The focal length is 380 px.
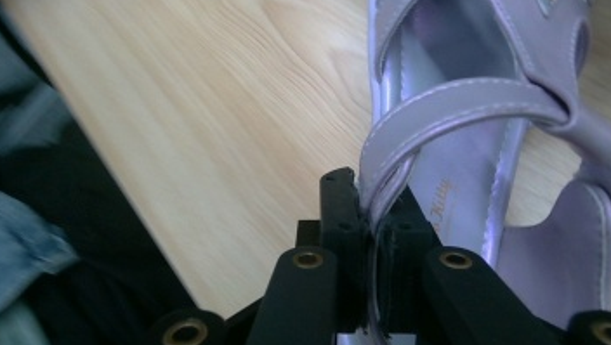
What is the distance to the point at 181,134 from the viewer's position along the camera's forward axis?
0.687 ft

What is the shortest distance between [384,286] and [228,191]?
12.6cm

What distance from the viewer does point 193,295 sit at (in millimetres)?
186

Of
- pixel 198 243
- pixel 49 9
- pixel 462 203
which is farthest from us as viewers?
pixel 49 9

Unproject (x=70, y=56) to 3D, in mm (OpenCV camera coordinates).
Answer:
(-154, -77, 257)

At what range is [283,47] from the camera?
0.648ft

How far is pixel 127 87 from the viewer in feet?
0.76

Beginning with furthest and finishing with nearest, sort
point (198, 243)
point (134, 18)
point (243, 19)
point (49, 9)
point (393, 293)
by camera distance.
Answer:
point (49, 9) > point (134, 18) > point (243, 19) > point (198, 243) > point (393, 293)

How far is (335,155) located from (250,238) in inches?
2.22

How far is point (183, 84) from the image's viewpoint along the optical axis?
8.54 inches

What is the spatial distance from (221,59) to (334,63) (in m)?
0.07

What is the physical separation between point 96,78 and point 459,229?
0.23m

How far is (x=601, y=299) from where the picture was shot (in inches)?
3.69

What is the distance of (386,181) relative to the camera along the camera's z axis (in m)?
0.09

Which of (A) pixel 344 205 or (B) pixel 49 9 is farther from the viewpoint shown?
(B) pixel 49 9

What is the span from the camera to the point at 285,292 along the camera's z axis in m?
0.06

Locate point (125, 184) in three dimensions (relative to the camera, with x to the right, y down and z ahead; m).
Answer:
(-0.100, 0.007, 0.216)

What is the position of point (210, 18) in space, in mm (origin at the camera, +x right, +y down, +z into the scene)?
(-54, -89, 220)

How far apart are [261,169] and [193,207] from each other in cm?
4.2

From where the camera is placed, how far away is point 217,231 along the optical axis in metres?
0.19

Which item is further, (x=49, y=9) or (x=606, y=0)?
(x=49, y=9)

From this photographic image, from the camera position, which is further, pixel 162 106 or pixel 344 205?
pixel 162 106

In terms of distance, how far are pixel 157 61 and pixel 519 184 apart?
20.3 cm
